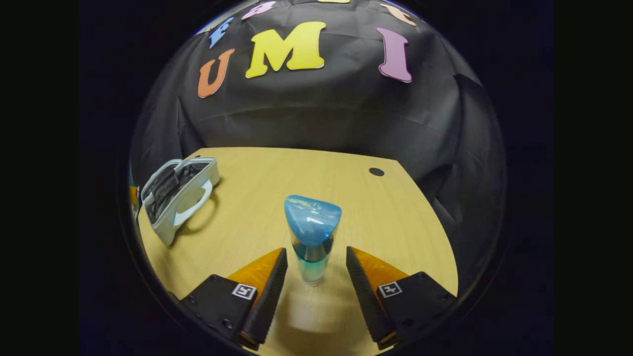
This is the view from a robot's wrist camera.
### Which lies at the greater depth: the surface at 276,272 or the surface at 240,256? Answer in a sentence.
When the surface at 276,272 and the surface at 240,256 are compared by camera distance, the farther is the surface at 240,256.

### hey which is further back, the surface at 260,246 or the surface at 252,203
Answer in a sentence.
Looking at the surface at 260,246 and the surface at 252,203, the one further back is the surface at 252,203.

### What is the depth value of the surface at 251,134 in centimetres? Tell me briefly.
The scene depth at the surface at 251,134 is 66.6cm.

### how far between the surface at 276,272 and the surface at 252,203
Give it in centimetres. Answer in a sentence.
In the real scene, the surface at 276,272 and the surface at 252,203 are separated by 26.4cm, point to point.

